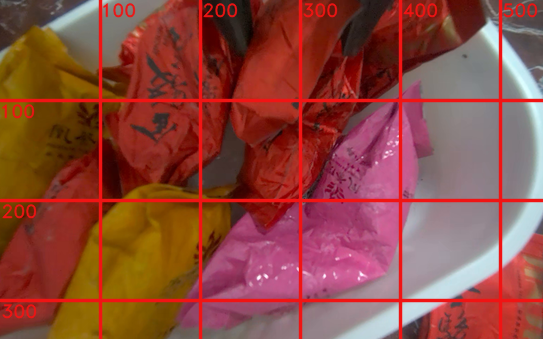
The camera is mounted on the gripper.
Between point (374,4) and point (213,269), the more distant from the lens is point (213,269).
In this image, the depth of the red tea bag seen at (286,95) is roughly 8.0 centimetres.
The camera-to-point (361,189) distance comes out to 9.1 centimetres.
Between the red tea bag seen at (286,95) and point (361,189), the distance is 4.5 centimetres.
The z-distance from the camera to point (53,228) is 10.7 centimetres.
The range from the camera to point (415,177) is 8.8 centimetres.
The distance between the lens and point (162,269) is 8.4 centimetres.
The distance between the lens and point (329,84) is 9.2 centimetres.
